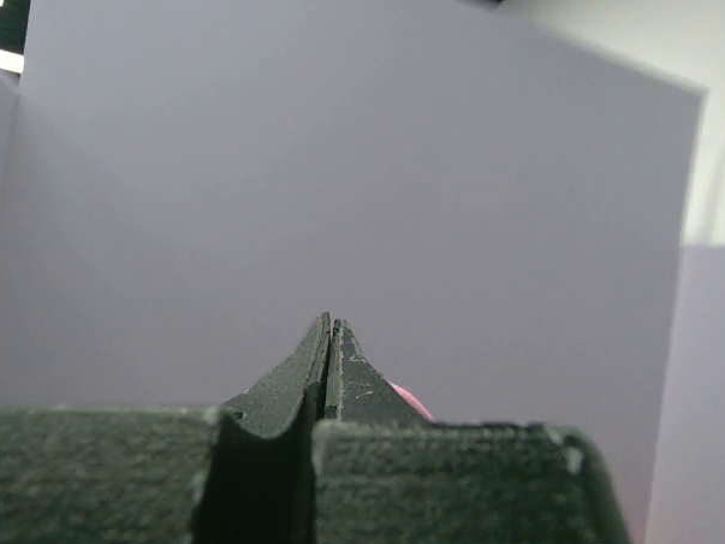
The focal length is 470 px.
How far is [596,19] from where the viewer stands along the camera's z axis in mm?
1940

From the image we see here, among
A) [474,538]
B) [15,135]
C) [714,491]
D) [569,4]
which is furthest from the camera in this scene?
[569,4]

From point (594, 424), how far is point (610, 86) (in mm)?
667

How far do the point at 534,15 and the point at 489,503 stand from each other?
9.394 feet

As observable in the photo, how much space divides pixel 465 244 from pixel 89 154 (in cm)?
62.1

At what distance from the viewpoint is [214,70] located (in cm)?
72.9

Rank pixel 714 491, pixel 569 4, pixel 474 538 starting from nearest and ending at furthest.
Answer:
pixel 474 538 → pixel 714 491 → pixel 569 4

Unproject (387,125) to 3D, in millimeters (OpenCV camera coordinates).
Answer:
(43, -250, 806)

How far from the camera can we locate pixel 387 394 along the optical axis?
0.09 metres

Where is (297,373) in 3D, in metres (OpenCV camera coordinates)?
(-0.013, 0.021, 0.096)

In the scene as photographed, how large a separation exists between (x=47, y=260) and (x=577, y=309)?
35.65 inches

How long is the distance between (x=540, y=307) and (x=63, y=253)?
80.3 cm

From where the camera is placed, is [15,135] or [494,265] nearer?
[15,135]

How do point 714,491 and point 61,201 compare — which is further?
point 714,491

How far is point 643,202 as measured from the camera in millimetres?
955

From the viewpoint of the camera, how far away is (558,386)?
2.937 ft

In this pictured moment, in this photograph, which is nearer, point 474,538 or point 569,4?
point 474,538

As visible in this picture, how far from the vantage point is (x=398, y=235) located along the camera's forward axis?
81.0 cm

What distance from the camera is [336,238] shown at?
2.558 ft

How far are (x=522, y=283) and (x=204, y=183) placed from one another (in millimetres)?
583

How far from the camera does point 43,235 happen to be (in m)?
0.66

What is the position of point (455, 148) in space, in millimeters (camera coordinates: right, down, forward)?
(165, -219, 841)

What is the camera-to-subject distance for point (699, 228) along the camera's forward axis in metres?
1.17
